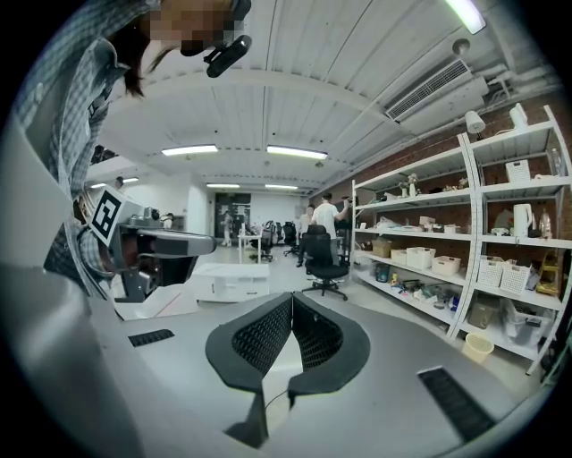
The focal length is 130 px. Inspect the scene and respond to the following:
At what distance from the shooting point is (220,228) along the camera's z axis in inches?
208.24

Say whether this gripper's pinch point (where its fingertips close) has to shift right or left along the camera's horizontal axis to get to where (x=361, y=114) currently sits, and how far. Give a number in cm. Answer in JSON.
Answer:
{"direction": "right", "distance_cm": 97.0}

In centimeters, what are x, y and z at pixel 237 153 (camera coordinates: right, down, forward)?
(-138.5, -194.3, 300.3)

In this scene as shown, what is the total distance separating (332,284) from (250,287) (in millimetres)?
1245

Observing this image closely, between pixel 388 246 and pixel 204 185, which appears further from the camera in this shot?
pixel 204 185

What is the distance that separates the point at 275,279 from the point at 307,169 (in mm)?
3365

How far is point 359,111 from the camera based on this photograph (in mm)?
1562

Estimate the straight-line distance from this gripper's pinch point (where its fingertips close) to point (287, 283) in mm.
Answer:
2432

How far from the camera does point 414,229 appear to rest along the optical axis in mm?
1287

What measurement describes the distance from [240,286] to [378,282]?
2.08m

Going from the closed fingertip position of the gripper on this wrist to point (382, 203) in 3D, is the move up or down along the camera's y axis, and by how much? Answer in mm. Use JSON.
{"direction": "up", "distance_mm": 460}

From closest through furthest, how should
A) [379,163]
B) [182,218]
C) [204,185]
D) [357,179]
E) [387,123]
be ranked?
[387,123], [379,163], [357,179], [182,218], [204,185]

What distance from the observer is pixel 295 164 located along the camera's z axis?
3704 mm

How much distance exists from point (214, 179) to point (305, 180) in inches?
140.03

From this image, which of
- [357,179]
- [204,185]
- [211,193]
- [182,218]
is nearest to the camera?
[357,179]

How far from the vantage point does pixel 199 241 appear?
0.520 feet

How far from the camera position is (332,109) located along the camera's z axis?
1.63m

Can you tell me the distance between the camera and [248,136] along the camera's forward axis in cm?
237.6

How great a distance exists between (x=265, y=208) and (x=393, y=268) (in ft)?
15.18

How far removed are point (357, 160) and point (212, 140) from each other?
3.54 m

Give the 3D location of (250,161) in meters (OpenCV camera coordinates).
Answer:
(-1.180, -1.960, 3.506)

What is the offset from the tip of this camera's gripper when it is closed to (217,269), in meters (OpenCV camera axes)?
(-1.026, 0.486, 1.592)

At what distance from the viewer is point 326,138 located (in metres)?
2.40

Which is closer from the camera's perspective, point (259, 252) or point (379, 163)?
point (379, 163)

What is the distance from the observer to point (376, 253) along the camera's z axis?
191.5cm

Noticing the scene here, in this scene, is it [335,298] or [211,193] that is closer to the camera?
[335,298]

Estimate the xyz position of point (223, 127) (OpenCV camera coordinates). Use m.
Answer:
(-1.281, -1.931, 2.017)
